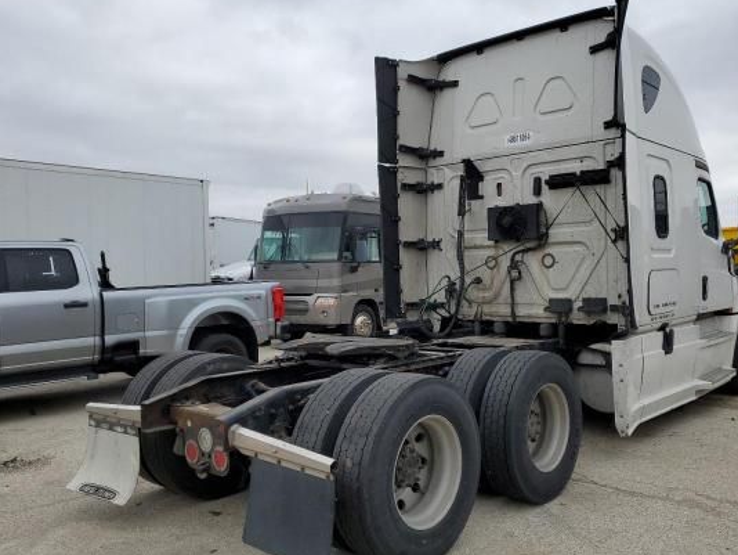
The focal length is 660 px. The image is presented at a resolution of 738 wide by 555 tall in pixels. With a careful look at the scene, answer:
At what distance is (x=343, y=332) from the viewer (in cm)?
1304

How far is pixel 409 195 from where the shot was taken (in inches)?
260

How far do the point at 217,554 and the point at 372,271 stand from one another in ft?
32.5

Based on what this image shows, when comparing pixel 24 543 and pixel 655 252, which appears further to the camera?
pixel 655 252

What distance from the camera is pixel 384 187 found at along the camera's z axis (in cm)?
638

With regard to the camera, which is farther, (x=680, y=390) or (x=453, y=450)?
(x=680, y=390)

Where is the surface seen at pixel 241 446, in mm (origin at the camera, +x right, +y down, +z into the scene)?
(-618, 817, 3259)

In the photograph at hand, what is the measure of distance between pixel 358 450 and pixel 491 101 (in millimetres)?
4189

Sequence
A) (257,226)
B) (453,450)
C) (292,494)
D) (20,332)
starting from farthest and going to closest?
1. (257,226)
2. (20,332)
3. (453,450)
4. (292,494)

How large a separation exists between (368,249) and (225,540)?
9.78 meters

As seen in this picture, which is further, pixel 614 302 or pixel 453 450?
pixel 614 302

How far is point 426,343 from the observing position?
18.2 feet

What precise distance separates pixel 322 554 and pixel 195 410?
3.81ft

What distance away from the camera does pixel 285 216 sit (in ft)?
45.0

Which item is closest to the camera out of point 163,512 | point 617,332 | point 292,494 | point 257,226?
point 292,494

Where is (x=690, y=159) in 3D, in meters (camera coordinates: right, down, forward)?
(3.18, -1.16, 6.44)

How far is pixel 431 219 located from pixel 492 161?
0.87 m

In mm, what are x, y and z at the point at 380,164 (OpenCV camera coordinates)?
(114, -1084, 6342)

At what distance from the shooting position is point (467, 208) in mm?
6451

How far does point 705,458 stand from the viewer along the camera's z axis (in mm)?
5226

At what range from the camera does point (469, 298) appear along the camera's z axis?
6.49 meters

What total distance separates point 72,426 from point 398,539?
481cm

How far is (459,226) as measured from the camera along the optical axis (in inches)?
254
